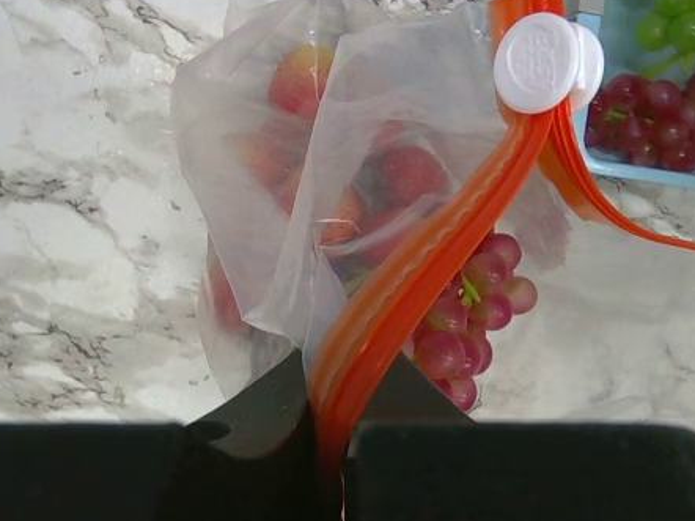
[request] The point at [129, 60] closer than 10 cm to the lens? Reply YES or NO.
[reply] NO
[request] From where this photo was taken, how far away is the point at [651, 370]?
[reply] 37.2 cm
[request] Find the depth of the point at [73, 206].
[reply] 31.9 cm
